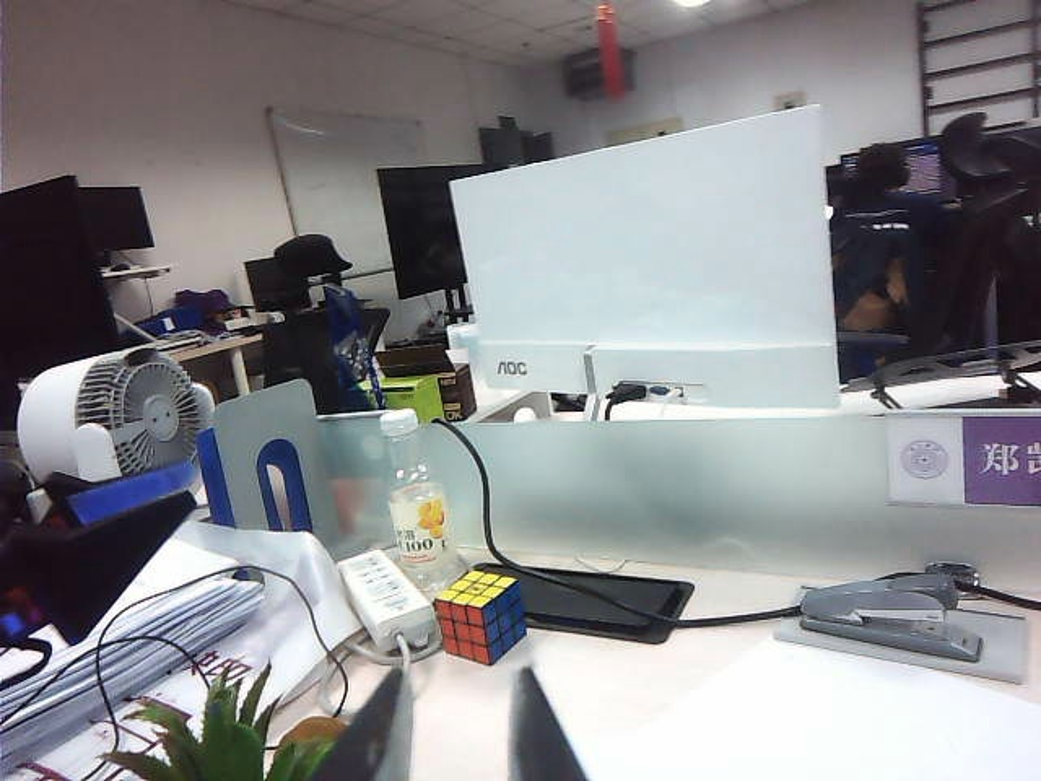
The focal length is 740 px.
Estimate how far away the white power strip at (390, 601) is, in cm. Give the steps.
Actual size ≈ 6.1 cm
Opposite edges: (360, 619), (415, 587)
Apparent size = √((415 - 360)² + (619 - 587)²) = 64 px
Distance = focal length × actual size / apparent size = 740 × 6.1 / 64 = 70.5 cm
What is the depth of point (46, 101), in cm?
380.2
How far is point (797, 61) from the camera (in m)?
5.904
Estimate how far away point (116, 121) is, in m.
4.093
